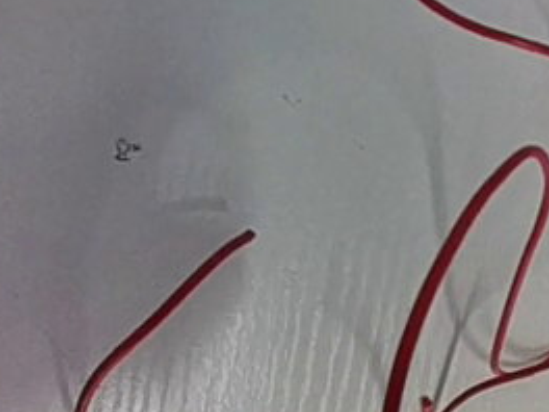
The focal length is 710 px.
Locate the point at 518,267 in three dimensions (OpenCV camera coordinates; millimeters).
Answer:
(58, 16, 164)

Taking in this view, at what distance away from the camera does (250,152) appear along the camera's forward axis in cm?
13.4

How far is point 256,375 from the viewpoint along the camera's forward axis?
143 millimetres

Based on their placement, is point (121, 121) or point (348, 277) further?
point (348, 277)

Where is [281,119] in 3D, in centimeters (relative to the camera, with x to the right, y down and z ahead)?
(0.1, -1.6, 13.4)

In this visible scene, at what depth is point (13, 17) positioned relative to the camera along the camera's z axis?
113 millimetres

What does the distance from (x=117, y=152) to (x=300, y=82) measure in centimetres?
3.7

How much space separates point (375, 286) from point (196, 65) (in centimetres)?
6.0

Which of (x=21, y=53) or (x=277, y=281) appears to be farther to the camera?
(x=277, y=281)

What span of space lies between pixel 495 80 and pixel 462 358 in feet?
0.216

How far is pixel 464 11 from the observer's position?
14.5 cm

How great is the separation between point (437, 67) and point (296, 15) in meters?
0.034

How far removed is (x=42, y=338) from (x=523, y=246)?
10.9cm

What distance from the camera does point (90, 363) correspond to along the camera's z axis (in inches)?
5.11

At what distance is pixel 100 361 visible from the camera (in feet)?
0.427

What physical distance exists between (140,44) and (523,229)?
9.8cm

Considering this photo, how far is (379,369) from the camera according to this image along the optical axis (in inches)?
6.04

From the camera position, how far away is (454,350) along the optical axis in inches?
6.32

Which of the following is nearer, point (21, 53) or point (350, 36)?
point (21, 53)

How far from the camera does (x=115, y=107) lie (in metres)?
0.123

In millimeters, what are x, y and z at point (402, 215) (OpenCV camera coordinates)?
(27, 2, 149)
